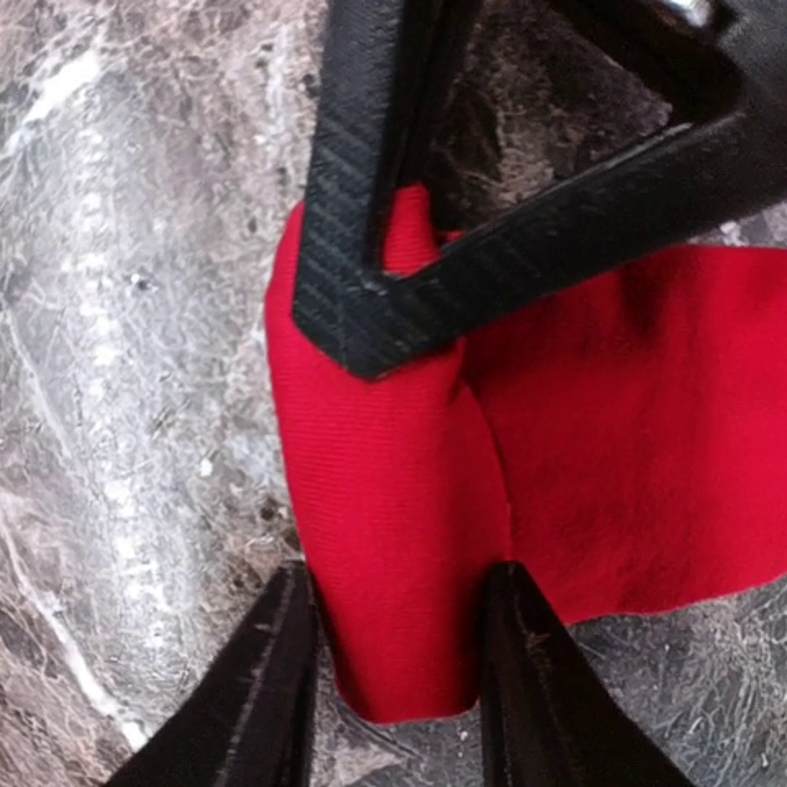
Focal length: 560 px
To have a horizontal scan of the image reach the thick roll at (387, 492) only after the bright red sock at (673, 425), should it begin at the left or right edge?
A: left
B: right
B
Starting at the thick roll at (387, 492) in the picture, which horizontal direction leads toward the bright red sock at (673, 425), left or right?
A: right
B: left
A
